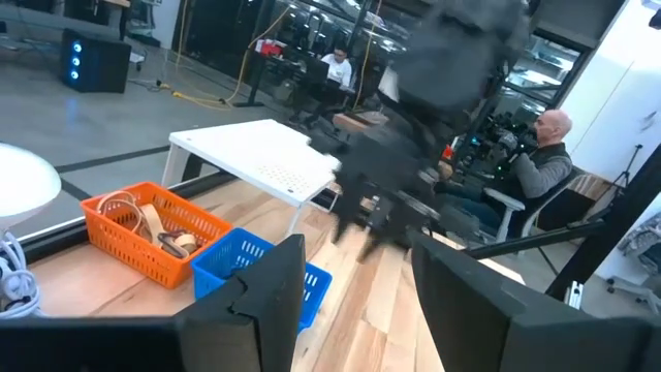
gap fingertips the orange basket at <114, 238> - 39.8 cm.
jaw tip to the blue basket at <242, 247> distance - 40.1 cm.
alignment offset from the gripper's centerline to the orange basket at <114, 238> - Left by 27.3 cm, then down by 13.5 cm.
